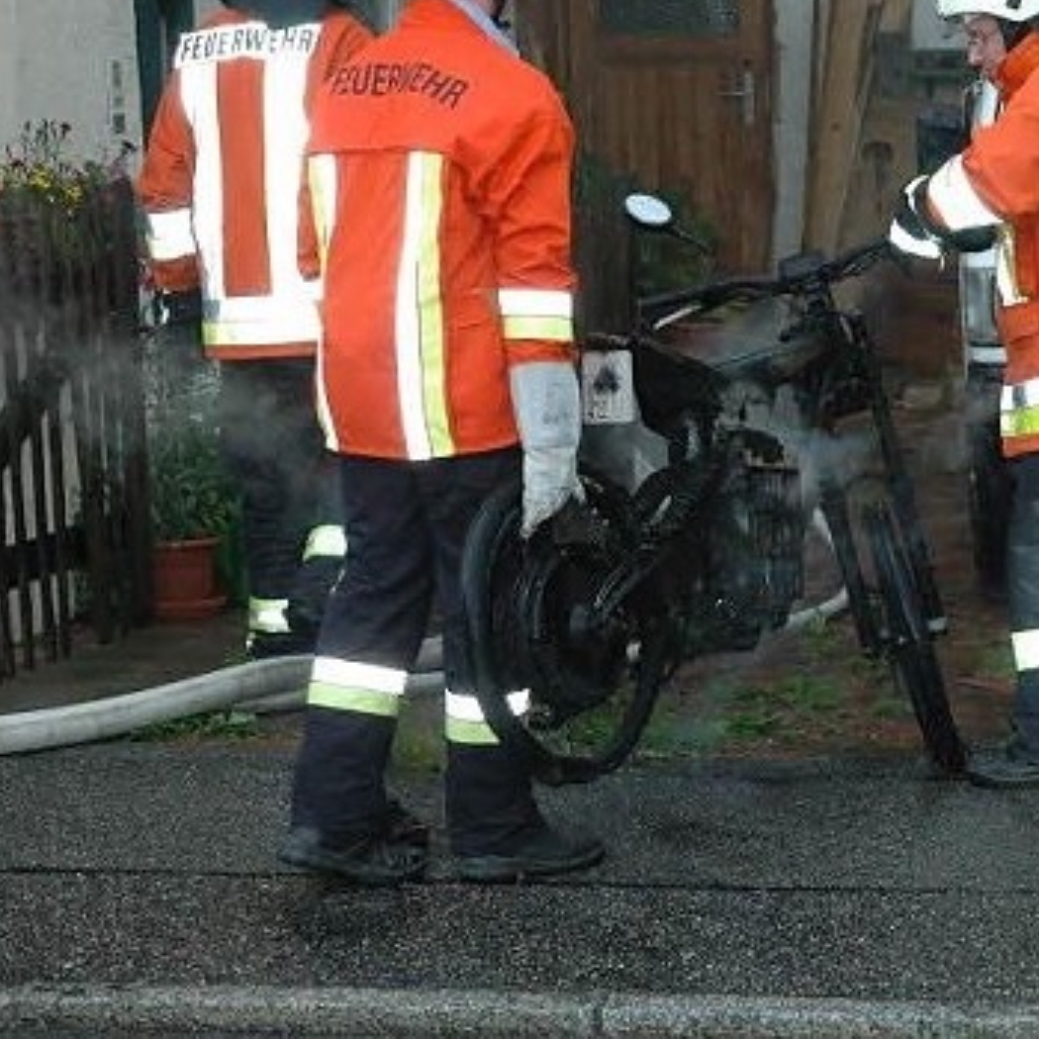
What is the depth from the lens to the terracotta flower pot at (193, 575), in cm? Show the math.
Opposite edges: (188, 539), (188, 621)
Real size across the view: about 26.2 cm
Size in pixels = 621 - 539 = 82 px
Focal length: about 2740 px
Depth = focal length * real size / size in pixels = 2740 * 26.2 / 82 = 875.5 cm
